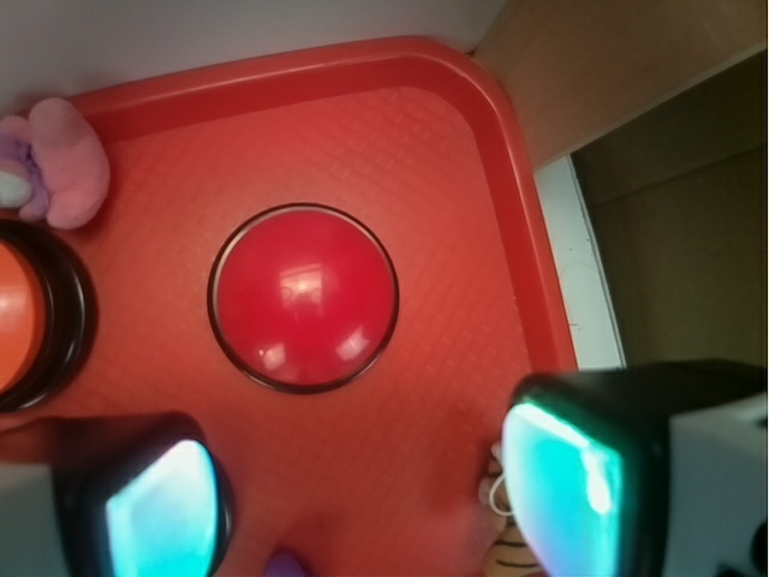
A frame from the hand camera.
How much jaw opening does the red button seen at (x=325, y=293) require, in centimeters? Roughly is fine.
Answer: 8cm
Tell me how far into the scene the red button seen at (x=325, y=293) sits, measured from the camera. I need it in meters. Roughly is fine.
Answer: 0.16m
